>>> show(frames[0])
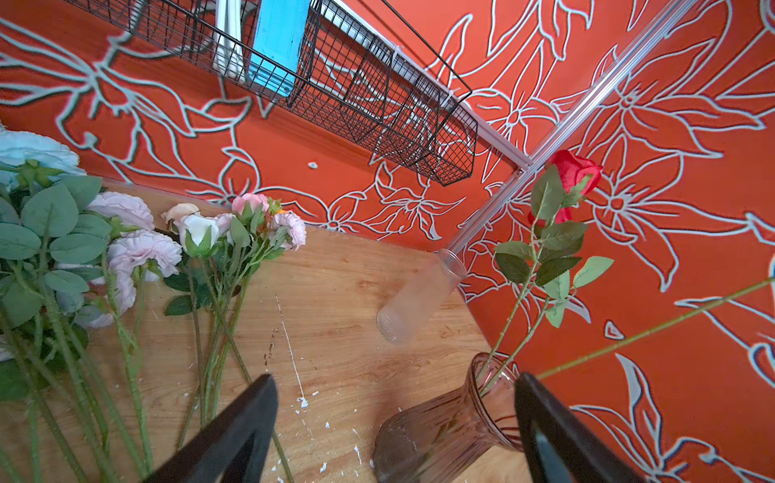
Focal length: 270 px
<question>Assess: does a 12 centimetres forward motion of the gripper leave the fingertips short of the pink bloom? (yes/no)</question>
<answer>yes</answer>
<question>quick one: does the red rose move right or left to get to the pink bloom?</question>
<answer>left</answer>
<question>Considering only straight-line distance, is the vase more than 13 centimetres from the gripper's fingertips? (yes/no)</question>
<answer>yes</answer>
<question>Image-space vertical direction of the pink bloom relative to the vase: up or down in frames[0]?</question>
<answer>up</answer>
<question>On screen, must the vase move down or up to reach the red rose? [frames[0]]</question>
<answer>up</answer>
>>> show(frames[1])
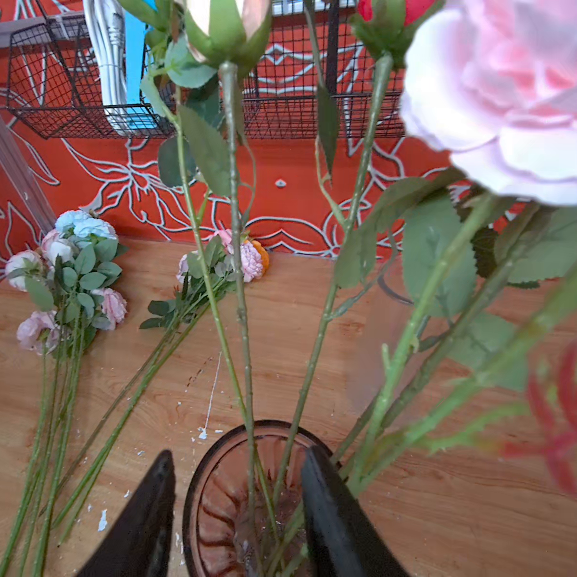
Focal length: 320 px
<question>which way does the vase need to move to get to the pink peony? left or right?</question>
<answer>right</answer>
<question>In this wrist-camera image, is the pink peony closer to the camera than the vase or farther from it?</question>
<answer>closer</answer>
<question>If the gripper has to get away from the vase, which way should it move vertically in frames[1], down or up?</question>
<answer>up</answer>
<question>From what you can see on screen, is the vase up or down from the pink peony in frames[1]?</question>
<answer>down</answer>
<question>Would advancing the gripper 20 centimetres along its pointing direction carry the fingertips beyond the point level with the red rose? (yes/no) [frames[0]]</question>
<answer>no</answer>
